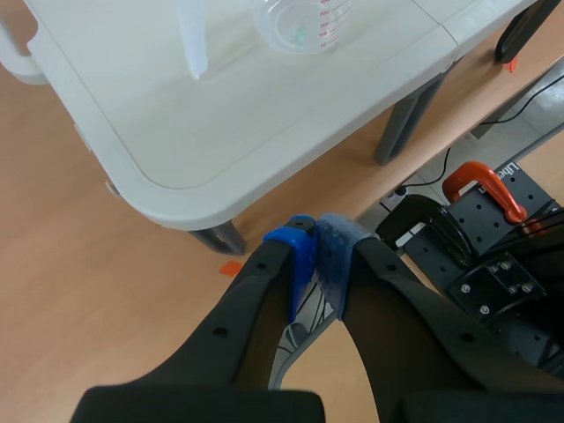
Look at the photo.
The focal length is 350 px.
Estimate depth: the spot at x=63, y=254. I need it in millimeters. 468 millimeters
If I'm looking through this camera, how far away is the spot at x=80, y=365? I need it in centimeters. 43.1 centimeters
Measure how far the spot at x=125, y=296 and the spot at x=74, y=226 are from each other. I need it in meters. 0.127 meters
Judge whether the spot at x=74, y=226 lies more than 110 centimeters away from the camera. no
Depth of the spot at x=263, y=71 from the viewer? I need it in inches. 10.4 inches
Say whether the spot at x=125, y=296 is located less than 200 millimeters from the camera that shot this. no
